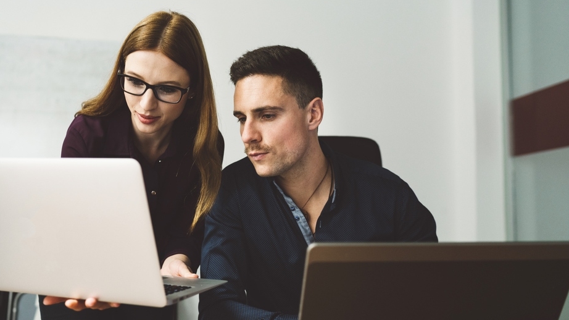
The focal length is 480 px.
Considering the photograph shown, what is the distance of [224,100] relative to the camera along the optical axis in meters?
2.57

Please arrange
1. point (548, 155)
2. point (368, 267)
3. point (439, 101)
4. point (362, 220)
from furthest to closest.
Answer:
point (439, 101)
point (548, 155)
point (362, 220)
point (368, 267)

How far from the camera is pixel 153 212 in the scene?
146cm

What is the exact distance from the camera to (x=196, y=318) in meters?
2.10

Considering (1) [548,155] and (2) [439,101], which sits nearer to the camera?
(1) [548,155]

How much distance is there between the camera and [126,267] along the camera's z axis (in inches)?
32.4

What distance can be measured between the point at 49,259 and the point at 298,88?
2.78 ft

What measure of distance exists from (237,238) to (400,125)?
65.9 inches

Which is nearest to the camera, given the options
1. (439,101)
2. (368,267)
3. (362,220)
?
(368,267)

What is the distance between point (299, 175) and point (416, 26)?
172 cm

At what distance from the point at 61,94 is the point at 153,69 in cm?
137

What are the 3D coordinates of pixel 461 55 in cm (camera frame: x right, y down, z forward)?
(100, -59, 274)

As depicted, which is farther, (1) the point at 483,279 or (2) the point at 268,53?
(2) the point at 268,53

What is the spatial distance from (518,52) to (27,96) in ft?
8.40

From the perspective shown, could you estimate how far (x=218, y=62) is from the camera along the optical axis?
258 cm

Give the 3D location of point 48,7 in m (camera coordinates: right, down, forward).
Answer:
(-1.20, -0.78, 2.46)

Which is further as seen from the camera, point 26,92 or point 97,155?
point 26,92

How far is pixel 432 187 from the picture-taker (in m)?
2.74

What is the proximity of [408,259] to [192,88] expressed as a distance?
0.98 meters

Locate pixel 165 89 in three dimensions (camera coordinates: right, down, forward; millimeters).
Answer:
(-334, -199, 1361)

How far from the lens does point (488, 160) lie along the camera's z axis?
104 inches

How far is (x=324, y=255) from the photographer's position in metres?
0.65

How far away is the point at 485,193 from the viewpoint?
2629 mm
